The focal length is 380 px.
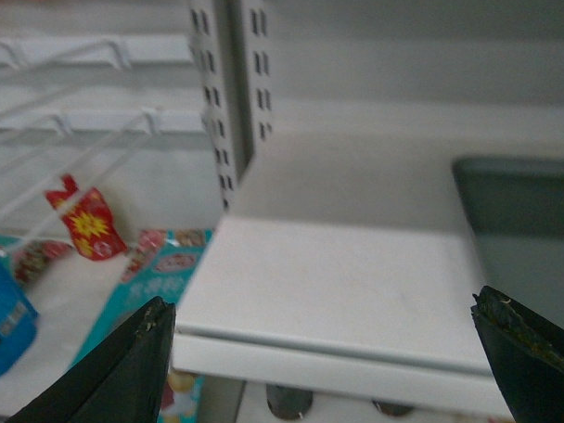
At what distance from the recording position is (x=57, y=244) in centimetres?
70.0

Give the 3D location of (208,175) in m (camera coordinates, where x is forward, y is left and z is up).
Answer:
(0.626, 0.123, 0.060)

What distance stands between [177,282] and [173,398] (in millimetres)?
178

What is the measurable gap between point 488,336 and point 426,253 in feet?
0.816

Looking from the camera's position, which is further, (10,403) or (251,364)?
(10,403)

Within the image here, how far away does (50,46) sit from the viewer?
50.5 centimetres

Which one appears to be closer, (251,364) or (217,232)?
(251,364)

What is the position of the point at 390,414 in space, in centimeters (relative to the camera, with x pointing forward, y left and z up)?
(50.2, -14.9, -27.9)

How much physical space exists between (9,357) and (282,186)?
460 millimetres

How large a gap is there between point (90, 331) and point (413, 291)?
1.559ft

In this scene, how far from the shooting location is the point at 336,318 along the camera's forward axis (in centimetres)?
28.0

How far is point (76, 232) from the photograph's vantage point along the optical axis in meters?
0.664

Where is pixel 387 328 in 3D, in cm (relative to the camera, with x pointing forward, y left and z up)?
(27.1, -7.7, -8.6)

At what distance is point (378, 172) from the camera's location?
45.1 cm

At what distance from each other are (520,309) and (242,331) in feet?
0.719

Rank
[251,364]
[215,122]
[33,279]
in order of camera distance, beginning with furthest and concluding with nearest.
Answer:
[33,279], [215,122], [251,364]

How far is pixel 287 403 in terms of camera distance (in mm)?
482

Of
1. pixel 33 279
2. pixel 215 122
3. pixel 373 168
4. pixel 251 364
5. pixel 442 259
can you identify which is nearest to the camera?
pixel 251 364

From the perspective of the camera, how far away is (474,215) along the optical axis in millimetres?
366

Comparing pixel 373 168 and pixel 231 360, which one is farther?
pixel 373 168

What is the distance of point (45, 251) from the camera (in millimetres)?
679

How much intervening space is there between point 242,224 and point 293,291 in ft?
0.347

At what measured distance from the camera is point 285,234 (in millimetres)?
365
